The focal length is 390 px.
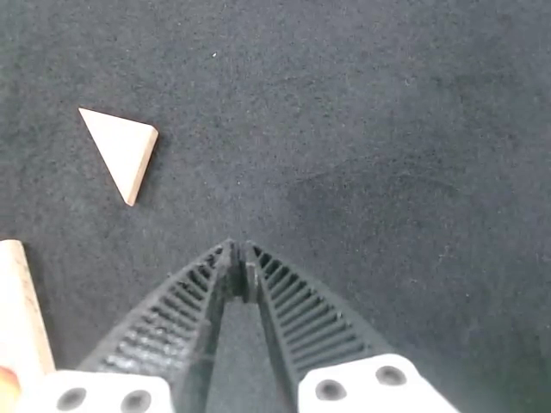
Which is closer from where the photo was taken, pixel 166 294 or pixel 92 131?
pixel 166 294

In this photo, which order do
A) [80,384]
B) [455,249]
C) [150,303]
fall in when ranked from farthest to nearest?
[455,249] → [150,303] → [80,384]

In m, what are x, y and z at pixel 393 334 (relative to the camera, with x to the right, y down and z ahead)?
(0.043, 0.051, 0.156)

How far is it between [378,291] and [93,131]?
0.138 meters

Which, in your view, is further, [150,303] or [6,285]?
[6,285]

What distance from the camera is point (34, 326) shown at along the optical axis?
6.34 inches

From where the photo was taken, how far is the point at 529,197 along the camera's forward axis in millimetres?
160

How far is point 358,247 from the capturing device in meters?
0.161

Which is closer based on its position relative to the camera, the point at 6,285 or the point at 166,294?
the point at 166,294

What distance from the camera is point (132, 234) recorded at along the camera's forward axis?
0.168m

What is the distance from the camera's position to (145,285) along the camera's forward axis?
16.4 centimetres

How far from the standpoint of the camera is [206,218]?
0.167 m

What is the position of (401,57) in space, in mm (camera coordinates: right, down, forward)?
(52, -66, 172)

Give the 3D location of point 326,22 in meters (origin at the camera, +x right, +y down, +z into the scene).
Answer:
(0.019, -0.084, 0.177)

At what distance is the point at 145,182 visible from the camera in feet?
0.561

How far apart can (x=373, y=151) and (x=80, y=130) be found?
132 mm

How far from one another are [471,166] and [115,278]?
0.516 ft

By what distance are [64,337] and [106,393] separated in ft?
0.355

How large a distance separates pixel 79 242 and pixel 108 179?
30 millimetres

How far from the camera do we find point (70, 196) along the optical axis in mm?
172

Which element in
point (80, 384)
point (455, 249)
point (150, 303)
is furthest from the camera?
point (455, 249)

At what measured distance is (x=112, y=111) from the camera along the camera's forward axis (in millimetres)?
178

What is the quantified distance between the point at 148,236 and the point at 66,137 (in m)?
0.061
